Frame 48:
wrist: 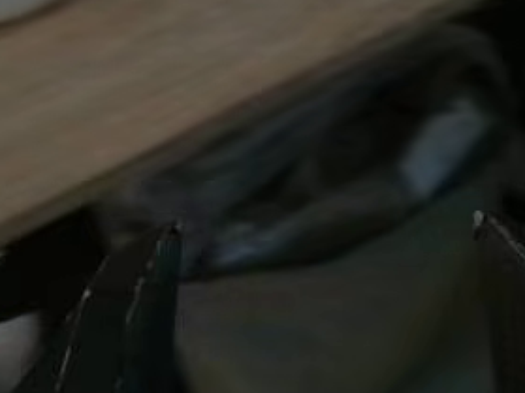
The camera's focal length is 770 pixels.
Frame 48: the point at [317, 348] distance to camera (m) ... 0.848
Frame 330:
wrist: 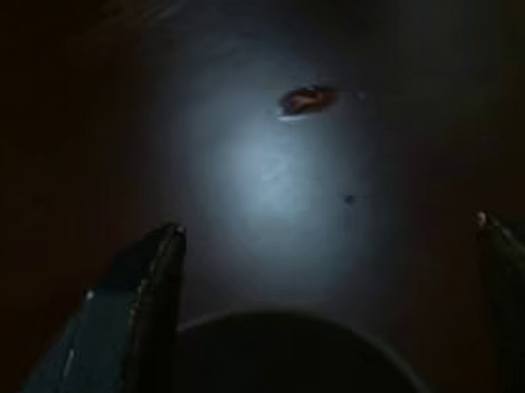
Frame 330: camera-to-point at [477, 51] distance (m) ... 0.381
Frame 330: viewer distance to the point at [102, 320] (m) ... 0.082
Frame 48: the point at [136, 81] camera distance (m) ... 0.496
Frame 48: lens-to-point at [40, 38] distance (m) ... 0.570
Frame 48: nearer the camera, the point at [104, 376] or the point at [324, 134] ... point at [104, 376]
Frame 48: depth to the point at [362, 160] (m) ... 0.846
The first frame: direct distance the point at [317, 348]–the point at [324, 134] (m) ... 0.236
